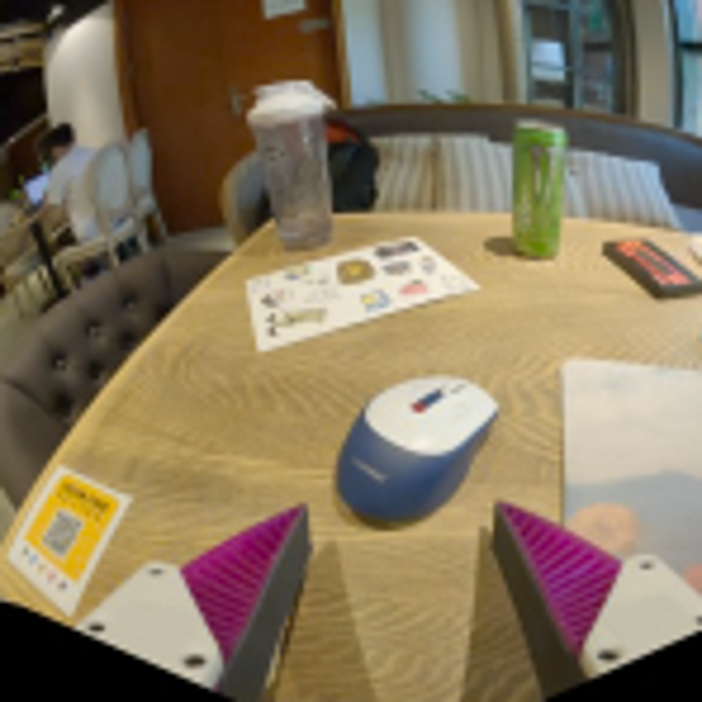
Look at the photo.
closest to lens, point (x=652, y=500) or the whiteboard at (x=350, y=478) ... can't see any whiteboard
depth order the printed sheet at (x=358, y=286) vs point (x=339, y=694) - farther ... the printed sheet at (x=358, y=286)
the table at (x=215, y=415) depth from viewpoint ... 0.298 m
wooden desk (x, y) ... (x=263, y=415)
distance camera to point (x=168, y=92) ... 2.733 m
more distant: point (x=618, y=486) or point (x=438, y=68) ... point (x=438, y=68)
